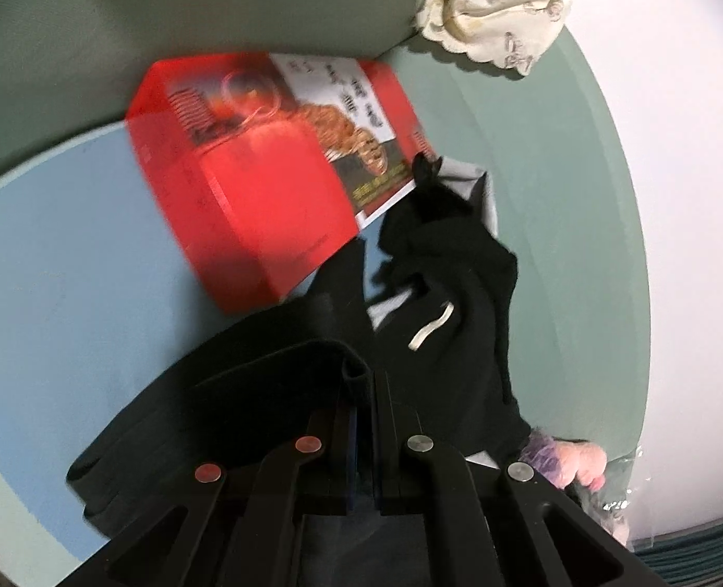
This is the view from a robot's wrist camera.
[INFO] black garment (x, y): (241, 399)
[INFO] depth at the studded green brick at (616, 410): Studded green brick not visible.
